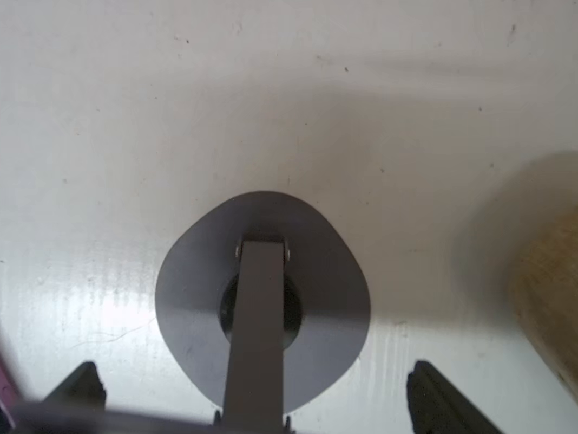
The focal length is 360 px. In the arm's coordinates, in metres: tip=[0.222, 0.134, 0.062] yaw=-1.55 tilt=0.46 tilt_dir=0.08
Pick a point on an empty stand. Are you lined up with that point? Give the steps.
Empty stand: at (201, 292)
Where the gripper would land: (251, 386)
Offset right in the image ≈ -0.022 m
Offset up in the image ≈ 0.007 m
Image right, in the arm's axes = (cos(yaw), sin(yaw)) = (cos(-1.55), sin(-1.55)) = (0.021, -1.000)
Image up, in the arm's axes = (-sin(yaw), cos(yaw)) = (1.000, 0.021)
Move = offset right × image right + offset up × image up = -0.022 × (0.021, -1.000) + 0.007 × (1.000, 0.021) = (0.007, 0.022) m
Goal = tip + move = (0.222, 0.134) + (0.007, 0.022) = (0.229, 0.156) m
Length of the move = √(0.007² + 0.022²) = 0.023 m
Lined up (within 0.02 m)? 0.023 ≥ 0.02, so no
